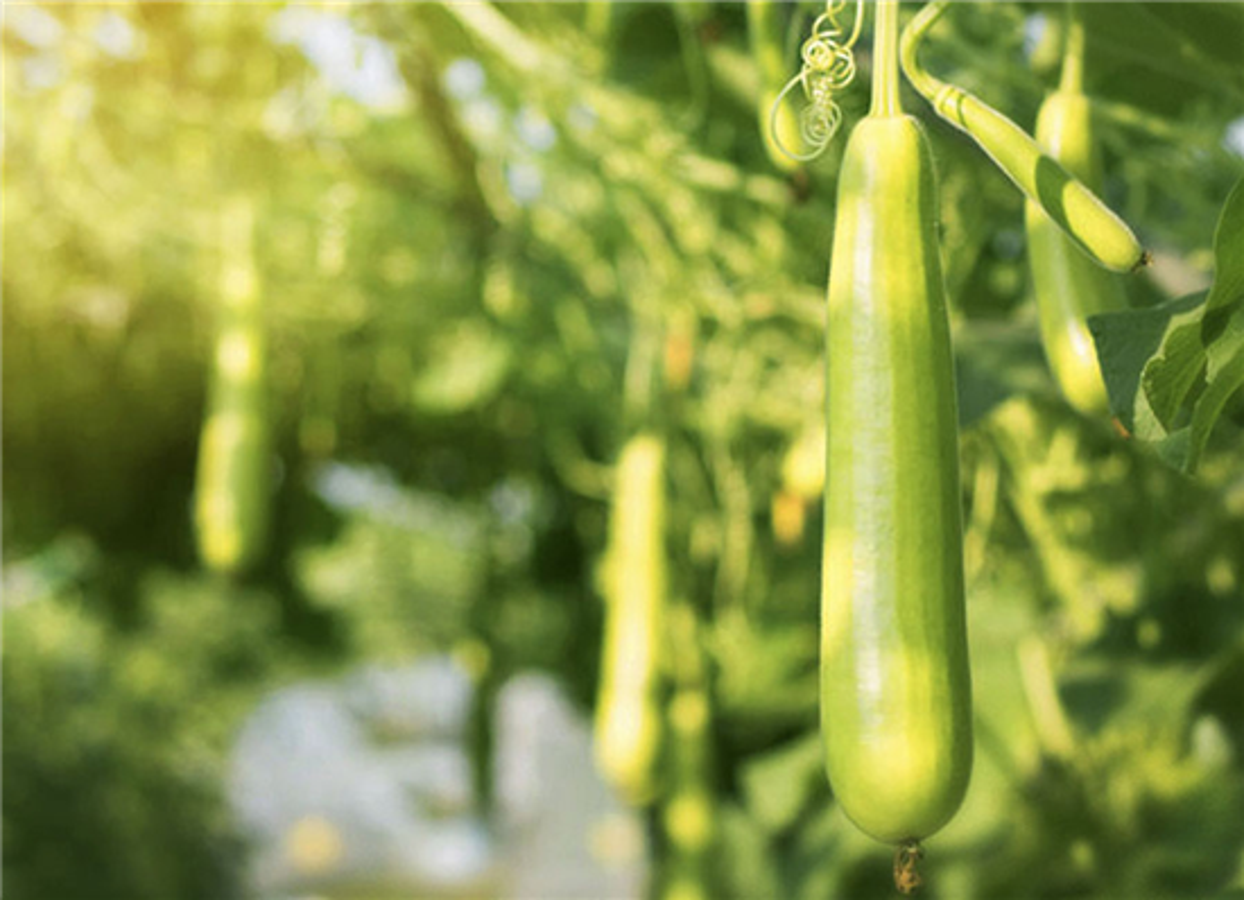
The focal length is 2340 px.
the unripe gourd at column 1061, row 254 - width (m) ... 0.07
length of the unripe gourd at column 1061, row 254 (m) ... 0.33
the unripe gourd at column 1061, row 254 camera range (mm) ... 1976
